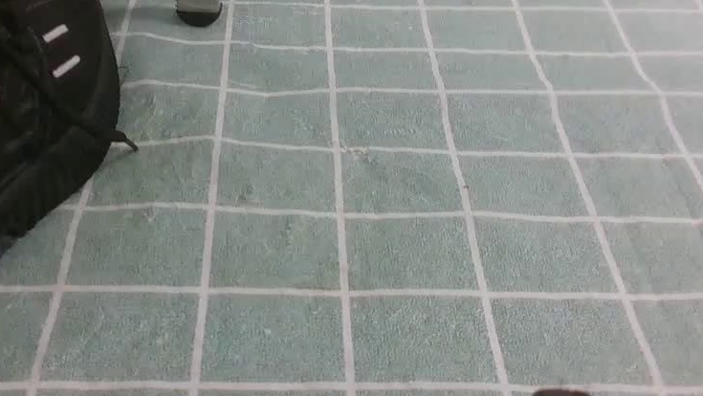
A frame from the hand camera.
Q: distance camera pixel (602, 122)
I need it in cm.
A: Pixel (602, 122) sits about 38.8 centimetres away.
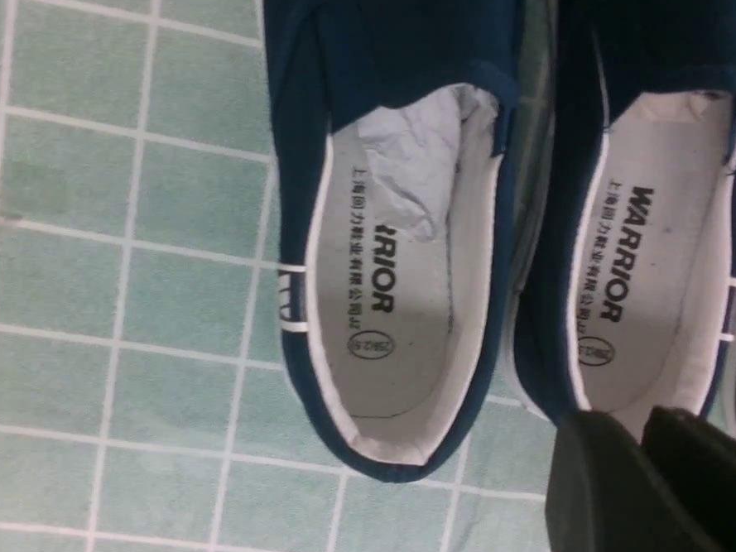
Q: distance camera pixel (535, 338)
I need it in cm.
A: Pixel (535, 338) sits about 26.0 centimetres away.
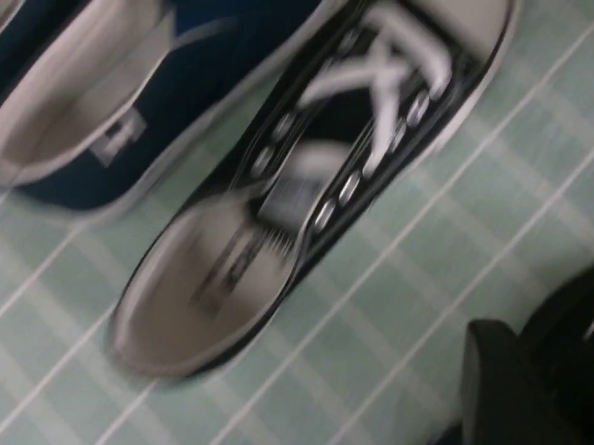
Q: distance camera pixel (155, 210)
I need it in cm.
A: Pixel (155, 210) sits about 34.6 centimetres away.
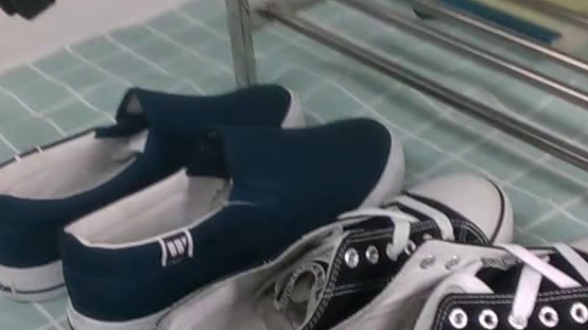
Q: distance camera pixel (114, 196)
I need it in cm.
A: Pixel (114, 196) sits about 59.8 centimetres away.
